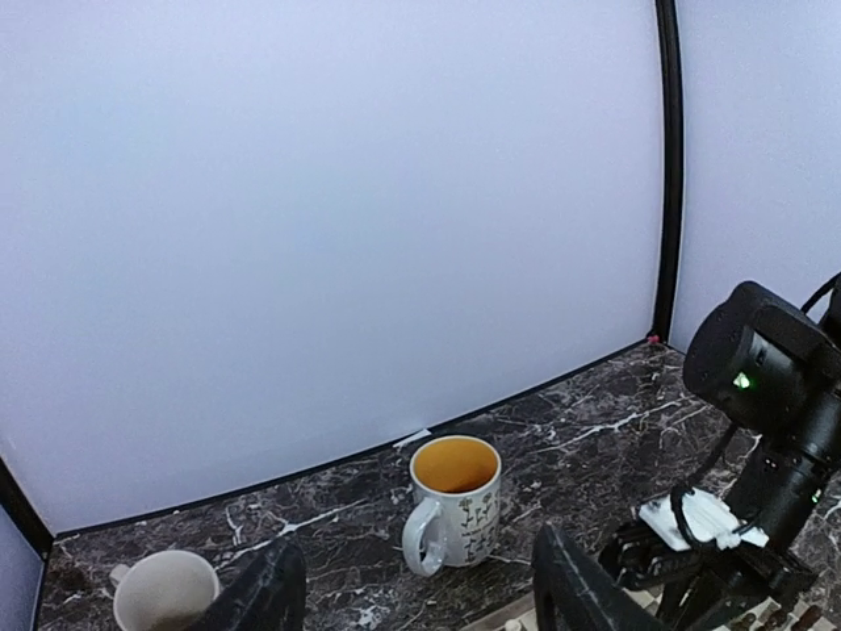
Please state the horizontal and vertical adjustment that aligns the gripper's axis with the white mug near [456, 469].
right 0.045 m / down 0.241 m

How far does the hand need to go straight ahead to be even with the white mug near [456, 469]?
0.286 m

